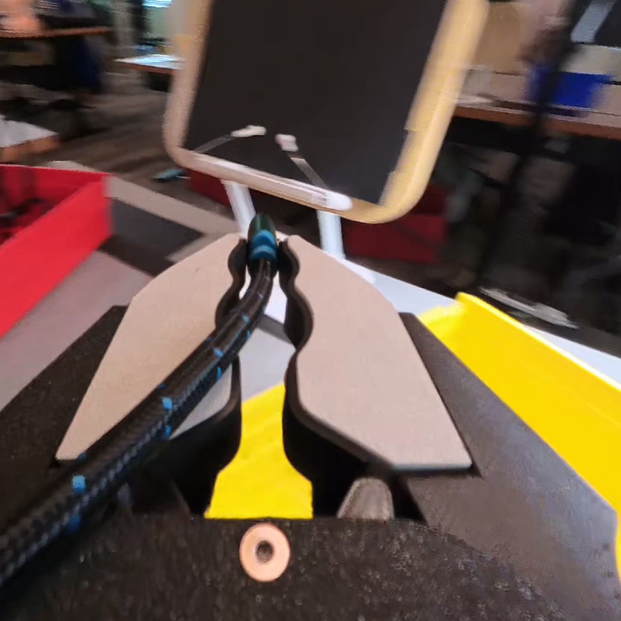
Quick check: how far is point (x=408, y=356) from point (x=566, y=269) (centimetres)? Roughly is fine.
204
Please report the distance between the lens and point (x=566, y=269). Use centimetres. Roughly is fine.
183
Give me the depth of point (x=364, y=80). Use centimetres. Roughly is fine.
38
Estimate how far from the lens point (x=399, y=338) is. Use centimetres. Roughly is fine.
9
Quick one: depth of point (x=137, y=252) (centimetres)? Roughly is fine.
60
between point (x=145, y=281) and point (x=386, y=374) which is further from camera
point (x=145, y=281)
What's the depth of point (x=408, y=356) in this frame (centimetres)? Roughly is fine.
9
